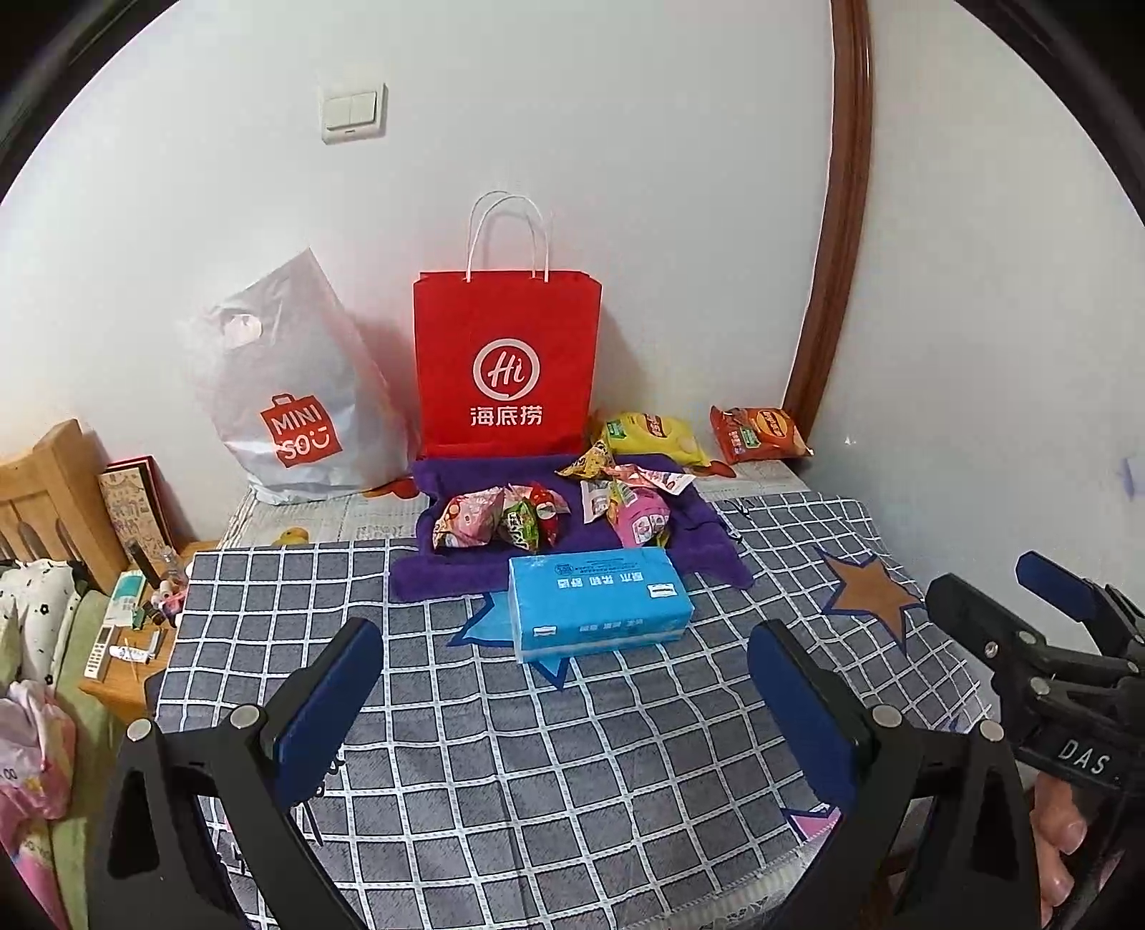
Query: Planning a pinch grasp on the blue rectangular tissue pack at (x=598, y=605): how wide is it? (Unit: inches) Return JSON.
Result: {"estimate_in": 3.6}
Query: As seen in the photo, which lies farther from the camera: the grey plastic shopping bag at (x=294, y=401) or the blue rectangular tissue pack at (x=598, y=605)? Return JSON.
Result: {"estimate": "grey plastic shopping bag"}
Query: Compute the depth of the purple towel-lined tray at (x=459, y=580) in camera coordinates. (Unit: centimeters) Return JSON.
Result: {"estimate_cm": 41.3}
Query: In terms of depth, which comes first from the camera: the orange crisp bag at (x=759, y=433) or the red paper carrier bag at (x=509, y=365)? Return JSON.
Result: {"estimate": "red paper carrier bag"}
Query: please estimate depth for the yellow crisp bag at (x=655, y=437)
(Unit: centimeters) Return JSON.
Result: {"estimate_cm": 66.8}
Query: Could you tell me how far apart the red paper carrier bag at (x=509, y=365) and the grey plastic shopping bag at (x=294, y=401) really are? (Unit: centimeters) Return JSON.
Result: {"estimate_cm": 27.1}
